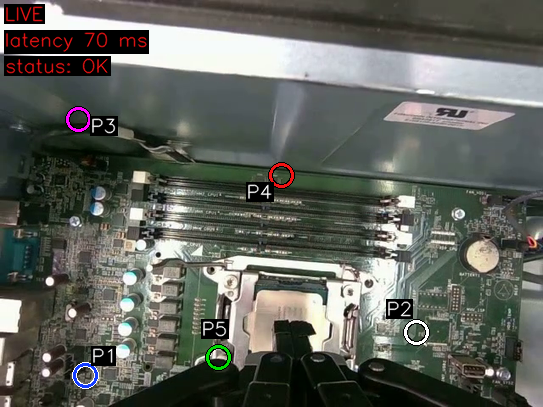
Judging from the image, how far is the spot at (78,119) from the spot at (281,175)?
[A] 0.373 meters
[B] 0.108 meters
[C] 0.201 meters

B

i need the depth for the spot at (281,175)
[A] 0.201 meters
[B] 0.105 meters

A

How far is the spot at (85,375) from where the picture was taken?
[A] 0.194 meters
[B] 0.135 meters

A

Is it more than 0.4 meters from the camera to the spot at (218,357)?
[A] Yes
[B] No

B

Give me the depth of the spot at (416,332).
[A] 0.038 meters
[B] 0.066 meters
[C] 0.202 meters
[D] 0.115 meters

C

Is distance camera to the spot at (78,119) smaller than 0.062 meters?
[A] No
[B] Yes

A

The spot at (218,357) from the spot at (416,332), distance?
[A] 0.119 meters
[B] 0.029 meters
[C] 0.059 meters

A

